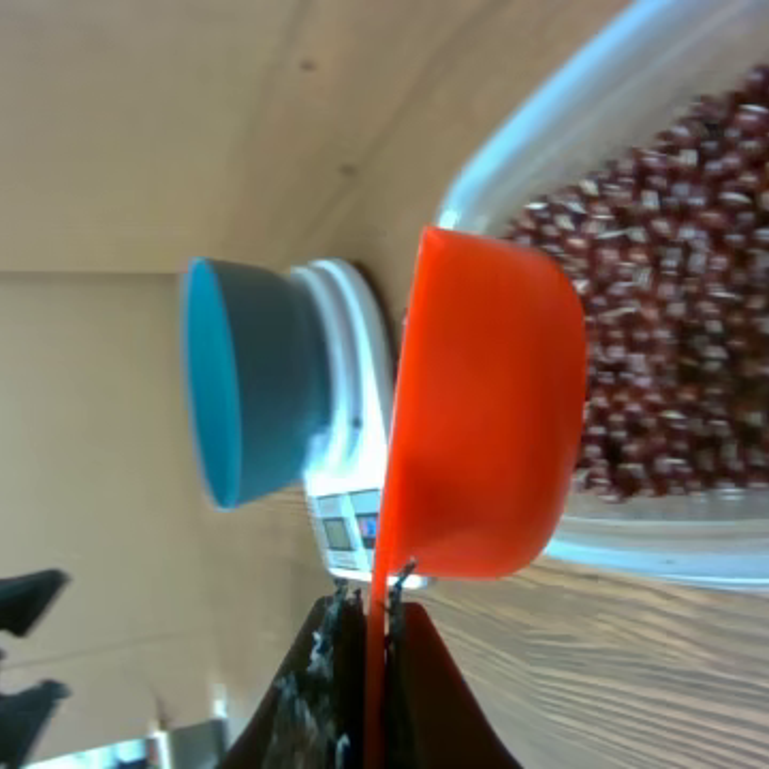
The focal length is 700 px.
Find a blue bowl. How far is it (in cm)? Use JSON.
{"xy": [257, 374], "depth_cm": 38.6}
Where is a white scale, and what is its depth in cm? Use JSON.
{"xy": [347, 449], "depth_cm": 43.9}
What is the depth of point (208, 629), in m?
1.186
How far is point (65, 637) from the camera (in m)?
1.090
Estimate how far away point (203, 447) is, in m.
0.513
